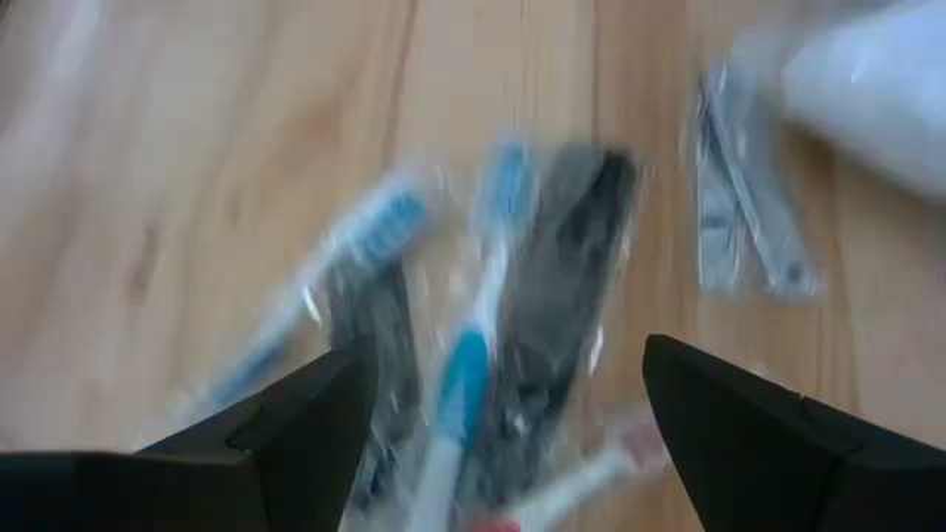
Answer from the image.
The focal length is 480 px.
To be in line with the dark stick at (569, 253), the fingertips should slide 0.8 in to the right.
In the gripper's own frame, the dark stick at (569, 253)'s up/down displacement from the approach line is 0.2 in up.
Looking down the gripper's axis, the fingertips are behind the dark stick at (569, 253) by 2.3 in.
